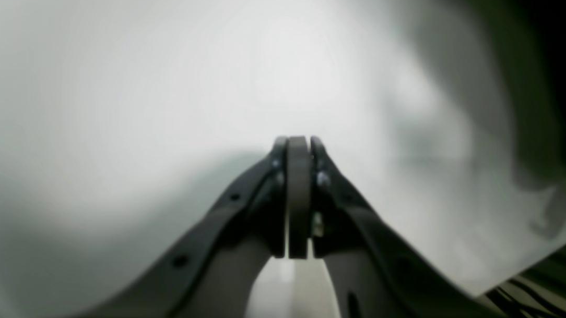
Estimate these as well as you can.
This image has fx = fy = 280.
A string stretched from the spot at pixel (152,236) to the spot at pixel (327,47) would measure 12.4 centimeters.
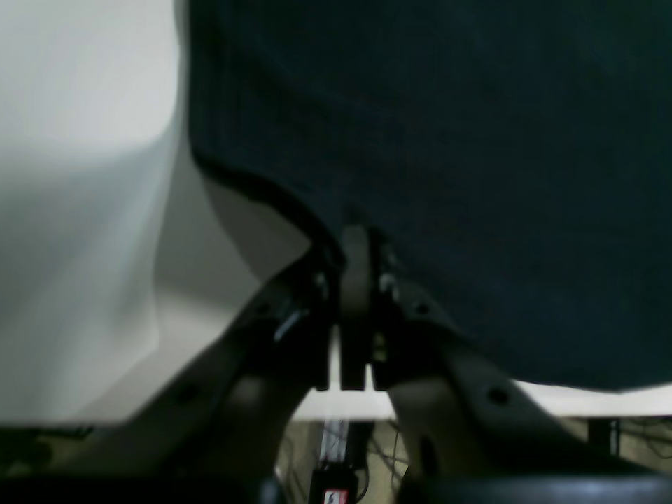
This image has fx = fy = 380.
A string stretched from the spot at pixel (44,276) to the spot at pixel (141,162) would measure 5.7 centimeters.
